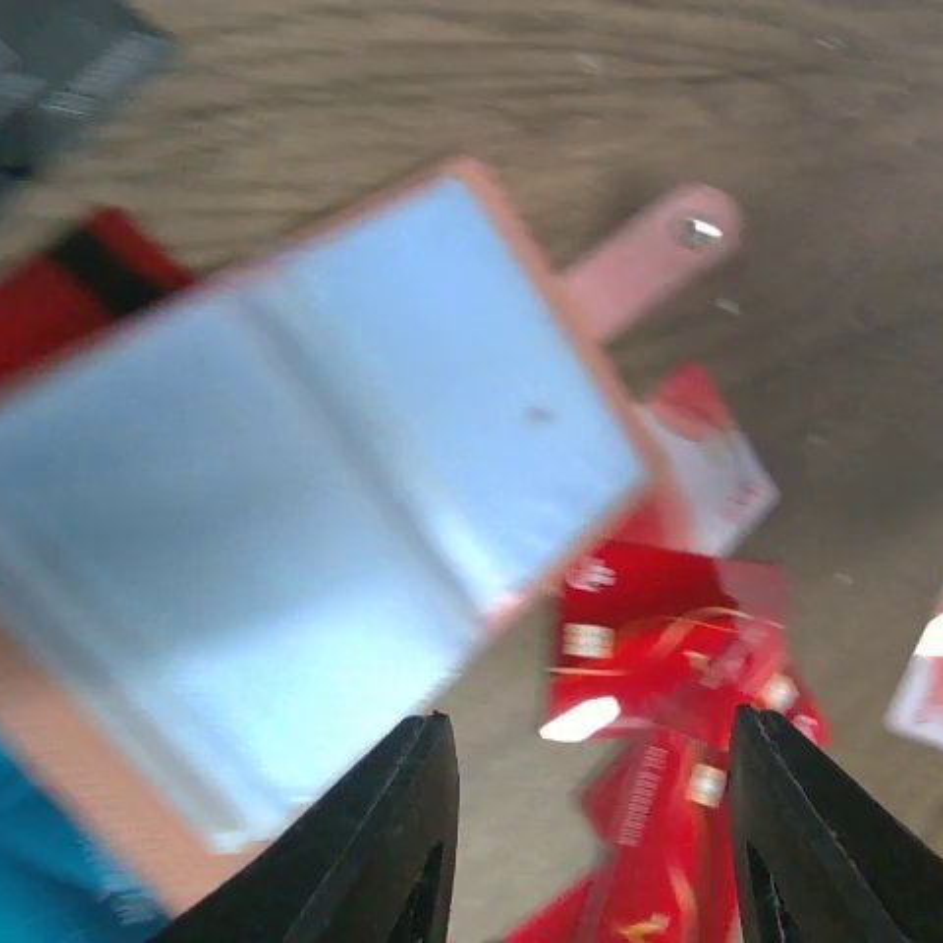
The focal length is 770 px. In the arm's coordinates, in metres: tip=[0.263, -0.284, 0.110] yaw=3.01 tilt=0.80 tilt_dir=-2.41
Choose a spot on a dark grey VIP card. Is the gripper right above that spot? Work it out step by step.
Dark grey VIP card: pixel (42, 67)
Where the gripper would land: (373, 688)
Error right in the image ~ -0.069 m
Error up in the image ~ 0.127 m
Image right, in the arm's axes = (cos(yaw), sin(yaw)) = (cos(3.01), sin(3.01)) = (-0.991, 0.131)
Image up, in the arm's axes = (-sin(yaw), cos(yaw)) = (-0.131, -0.991)
Move = error right * image right + error up * image up = -0.069 * (-0.991, 0.131) + 0.127 * (-0.131, -0.991) = (0.052, -0.135) m
Goal = tip + move = (0.263, -0.284) + (0.052, -0.135) = (0.315, -0.419) m
Length of the move = sqrt(0.052**2 + (-0.135)**2) = 0.145 m
Lined up (within 0.02 m)? 0.145 >= 0.02, so no
